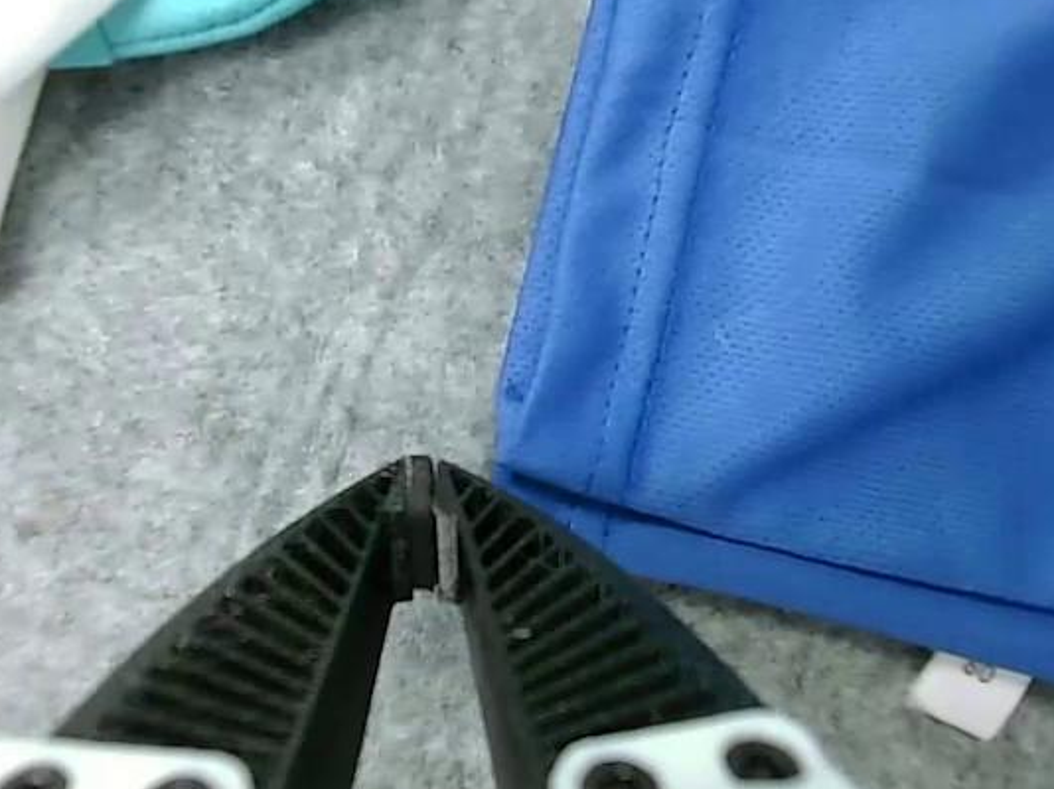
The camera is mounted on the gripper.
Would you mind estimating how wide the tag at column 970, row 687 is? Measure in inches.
Roughly 0.6 in
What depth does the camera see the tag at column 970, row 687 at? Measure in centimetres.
Roughly 13.4 cm
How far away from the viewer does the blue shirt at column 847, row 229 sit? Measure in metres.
Roughly 0.129 m
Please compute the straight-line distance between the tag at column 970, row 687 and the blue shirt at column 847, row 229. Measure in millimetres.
Roughly 70 mm
